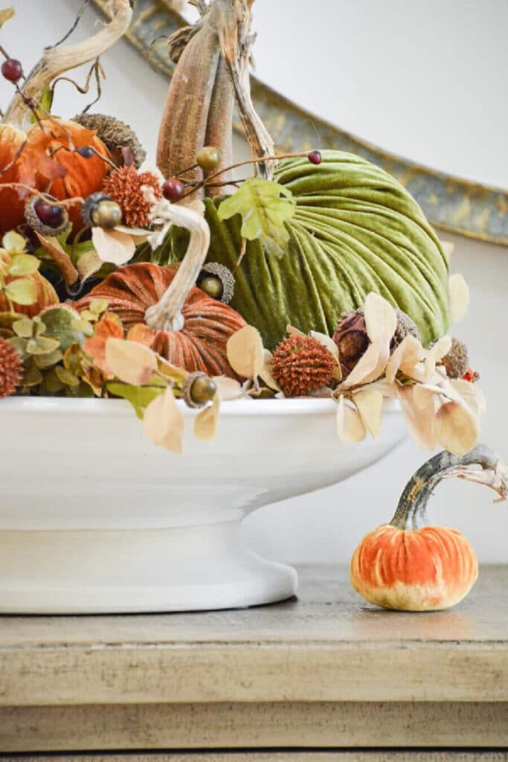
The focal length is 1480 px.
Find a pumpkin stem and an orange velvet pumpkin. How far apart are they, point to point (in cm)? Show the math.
Pumpkin stem: at (184, 272), depth ≈ 79.0 cm
Orange velvet pumpkin: at (195, 315), depth ≈ 82.6 cm
Difference in the image plane ≈ 2.2 cm
Depth difference = 82.6 − 79.0 = 3.6 cm
Straight-line distance = √(difference in the image plane² + depth difference²) = √(2.2² + 3.6²) = 4.2 cm
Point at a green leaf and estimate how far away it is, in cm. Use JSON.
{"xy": [262, 213], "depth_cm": 81.9}
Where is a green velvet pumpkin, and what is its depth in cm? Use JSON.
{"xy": [335, 251], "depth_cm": 89.2}
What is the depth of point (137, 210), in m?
0.802
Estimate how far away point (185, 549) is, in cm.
84.2
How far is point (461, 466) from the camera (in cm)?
92.9
